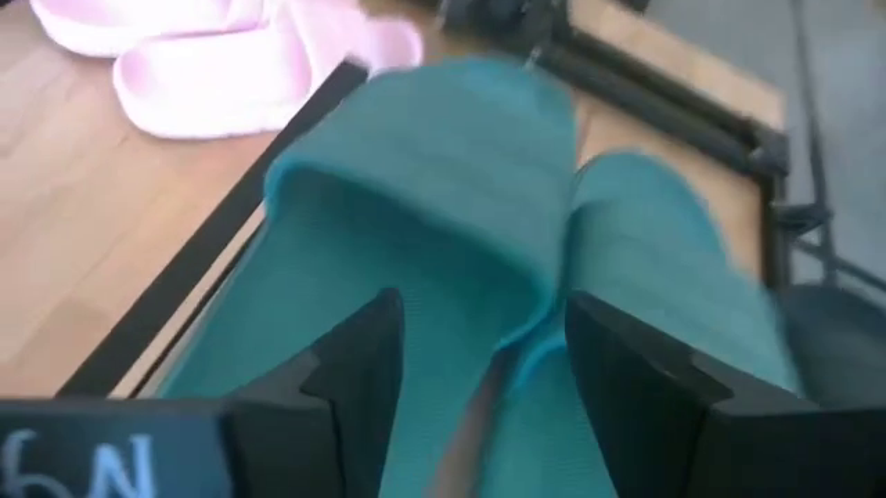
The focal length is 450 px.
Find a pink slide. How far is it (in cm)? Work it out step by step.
Location: (208, 85)
Edge pixels: (125, 110), (414, 27)
Span in pixels = sqrt((414 - 125)**2 + (110 - 27)**2) = 301 px
True span ~ 26.1 cm
Depth = focal length * true span / span in pixels = 450 * 26.1 / 301 = 39.0 cm
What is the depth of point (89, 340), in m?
0.276
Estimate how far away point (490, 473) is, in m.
0.147
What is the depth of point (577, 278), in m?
0.153
